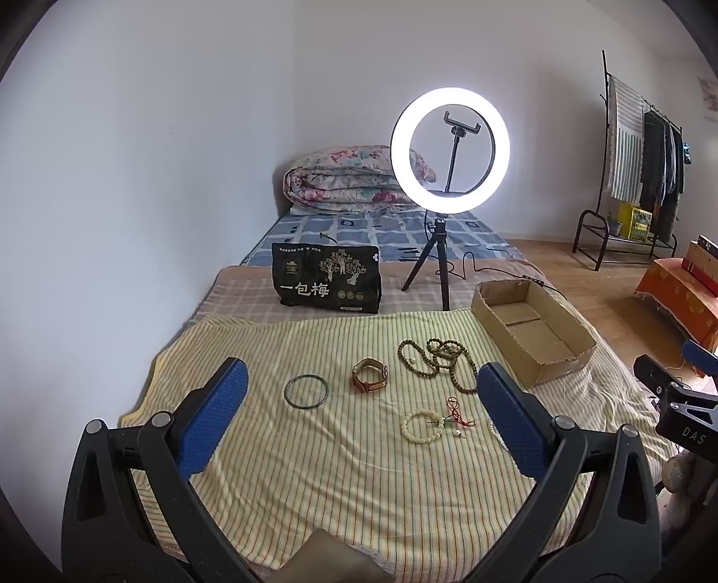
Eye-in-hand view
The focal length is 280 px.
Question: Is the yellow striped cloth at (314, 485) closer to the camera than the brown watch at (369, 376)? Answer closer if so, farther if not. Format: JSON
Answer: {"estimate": "closer"}

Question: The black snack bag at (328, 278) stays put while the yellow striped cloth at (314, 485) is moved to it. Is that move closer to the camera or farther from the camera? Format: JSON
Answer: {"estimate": "farther"}

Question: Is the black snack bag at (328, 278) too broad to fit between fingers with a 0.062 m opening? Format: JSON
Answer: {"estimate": true}

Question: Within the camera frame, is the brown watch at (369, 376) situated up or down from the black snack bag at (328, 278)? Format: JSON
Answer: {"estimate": "down"}

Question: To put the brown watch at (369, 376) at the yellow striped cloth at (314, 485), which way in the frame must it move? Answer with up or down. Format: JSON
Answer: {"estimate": "down"}

